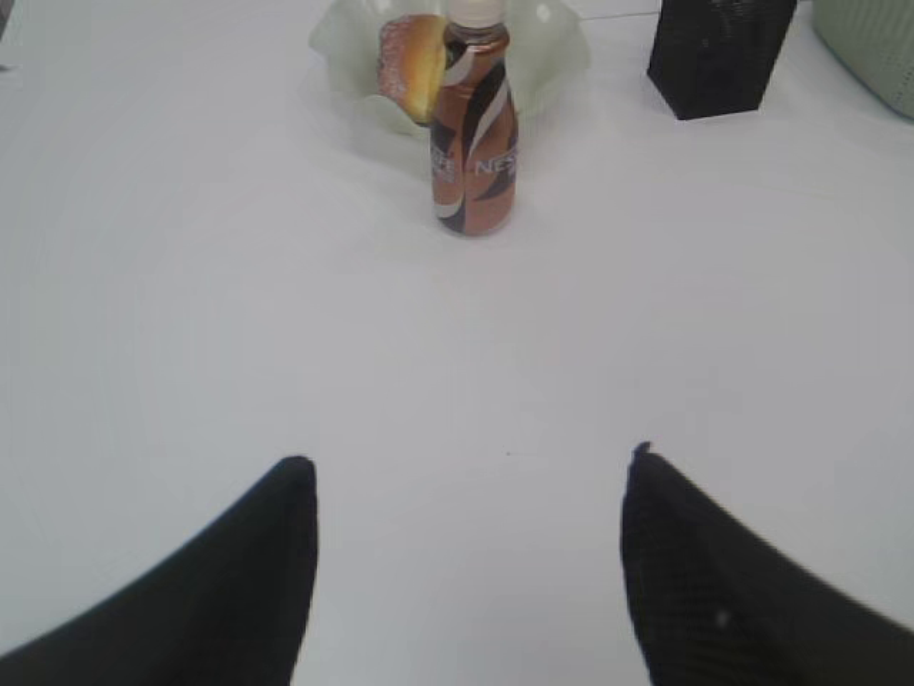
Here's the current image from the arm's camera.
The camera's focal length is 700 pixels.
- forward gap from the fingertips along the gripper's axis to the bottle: 33.7 centimeters
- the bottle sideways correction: right by 0.6 centimeters
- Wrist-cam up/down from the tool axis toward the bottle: up
